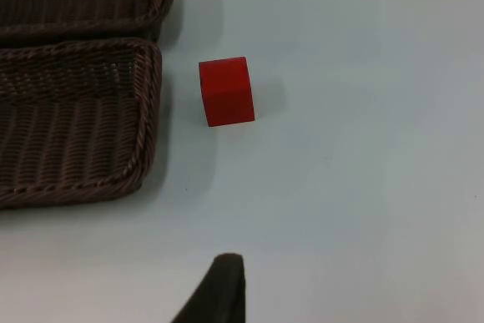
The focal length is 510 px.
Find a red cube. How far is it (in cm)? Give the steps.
Pixel: (226, 90)
Edge pixels: (222, 59), (231, 123)
Span in the image = sqrt((231 - 222)^2 + (123 - 59)^2) = 65 px
Actual span: about 6.5 cm
Distance from the camera = focal length * actual span / span in the image = 510 * 6.5 / 65 = 51.0 cm
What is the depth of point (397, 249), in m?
0.425
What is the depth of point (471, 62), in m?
0.565
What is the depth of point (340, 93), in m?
0.549
